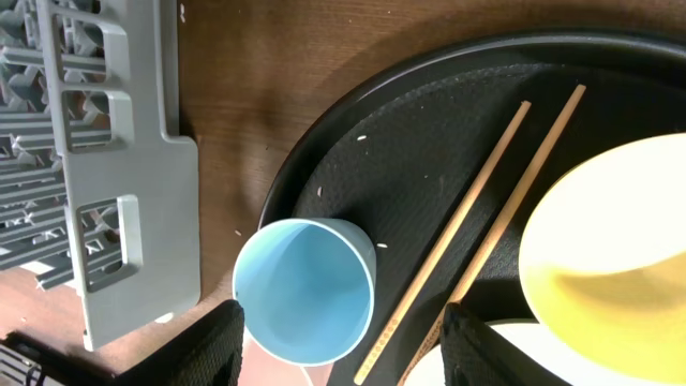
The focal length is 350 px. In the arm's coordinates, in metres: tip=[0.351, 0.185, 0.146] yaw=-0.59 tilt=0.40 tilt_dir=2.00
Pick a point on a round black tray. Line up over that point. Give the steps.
Round black tray: at (432, 110)
Where the gripper would land: (418, 197)
Error right in the image ~ 0.005 m
Error up in the image ~ 0.057 m
Image right, in the arm's axes = (cos(yaw), sin(yaw)) = (cos(-0.59), sin(-0.59)) = (0.831, -0.556)
Image up, in the arm's axes = (-sin(yaw), cos(yaw)) = (0.556, 0.831)
Move = error right * image right + error up * image up = 0.005 * (0.831, -0.556) + 0.057 * (0.556, 0.831) = (0.036, 0.045) m
New position = tip + move = (0.351, 0.185) + (0.036, 0.045) = (0.387, 0.230) m
Distance to move = sqrt(0.036**2 + 0.045**2) = 0.058 m
Already lined up (within 0.02 m)? 0.058 >= 0.02, so no
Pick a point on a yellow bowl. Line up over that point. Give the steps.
Yellow bowl: at (604, 247)
Where the gripper would land: (418, 197)
Error right in the image ~ 0.106 m
Error up in the image ~ -0.018 m
Image right, in the arm's axes = (cos(yaw), sin(yaw)) = (cos(-0.59), sin(-0.59)) = (0.831, -0.556)
Image up, in the arm's axes = (-sin(yaw), cos(yaw)) = (0.556, 0.831)
Move = error right * image right + error up * image up = 0.106 * (0.831, -0.556) + (-0.018) * (0.556, 0.831) = (0.078, -0.074) m
New position = tip + move = (0.351, 0.185) + (0.078, -0.074) = (0.429, 0.111) m
Distance to move = sqrt(0.078**2 + (-0.074)**2) = 0.108 m
Already lined up (within 0.02 m)? 0.108 >= 0.02, so no
